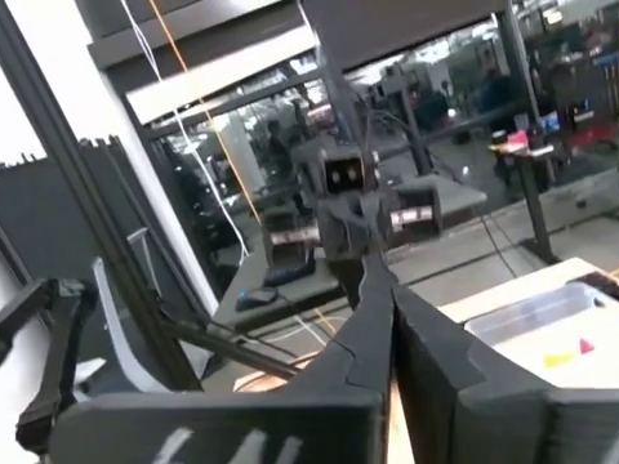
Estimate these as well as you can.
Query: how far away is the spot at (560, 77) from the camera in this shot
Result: about 190 centimeters
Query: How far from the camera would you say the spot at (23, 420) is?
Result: about 70 centimeters
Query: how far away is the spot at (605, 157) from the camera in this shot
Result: about 312 centimeters
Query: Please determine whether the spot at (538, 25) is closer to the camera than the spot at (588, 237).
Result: no
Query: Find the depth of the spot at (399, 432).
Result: about 56 centimeters
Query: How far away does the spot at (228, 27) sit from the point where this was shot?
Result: about 326 centimeters
